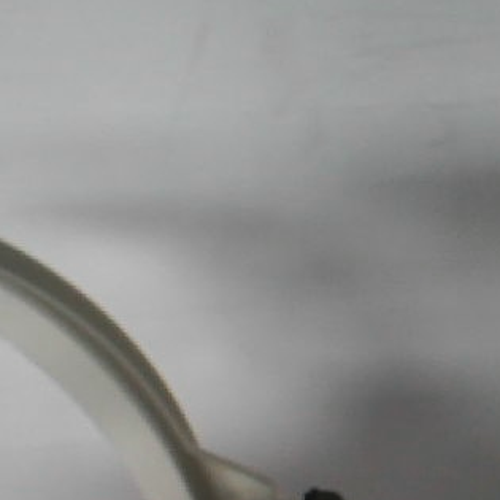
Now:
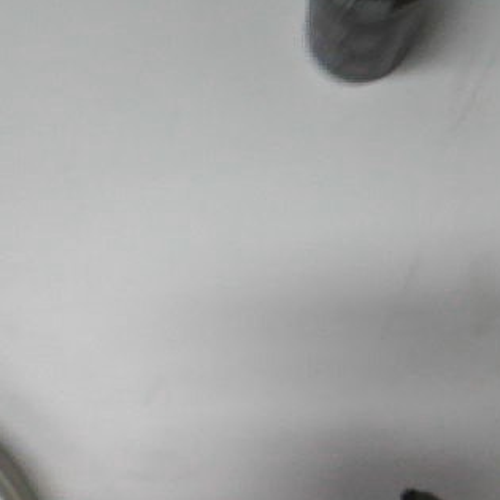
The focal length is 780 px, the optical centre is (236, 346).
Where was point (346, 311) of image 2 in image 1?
[129, 93]
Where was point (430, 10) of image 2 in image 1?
out of view
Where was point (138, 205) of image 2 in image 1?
out of view
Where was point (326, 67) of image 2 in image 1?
out of view
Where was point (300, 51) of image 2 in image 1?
out of view
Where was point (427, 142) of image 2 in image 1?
out of view
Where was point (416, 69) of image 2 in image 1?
out of view
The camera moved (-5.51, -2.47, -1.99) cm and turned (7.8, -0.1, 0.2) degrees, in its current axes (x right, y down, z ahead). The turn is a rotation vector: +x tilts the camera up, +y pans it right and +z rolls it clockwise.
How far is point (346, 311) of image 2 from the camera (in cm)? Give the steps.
Match in image 1: (129, 93)
Lens distortion: small
Without the rotation = (129, 93) rotated by (-7.8, 0.1, -0.2) degrees = (133, 206)
Parallax in x = 133 − 346 = -213 px
Pixels from centre = 133 − 236 = -103 px
Depth = (focal length × move right − pixels from centre × move ahead) ÷ parallax = (780 × (-5.51) − (-103) × (-1.99)) ÷ (-213) = (-4297.8 − 204.97) ÷ (-213) = -4502.77 ÷ (-213) = 21.1 cm
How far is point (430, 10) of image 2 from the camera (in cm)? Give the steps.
Match in image 1: out of view, so can't triangulate
Estimated depth ≈ 20.8 cm
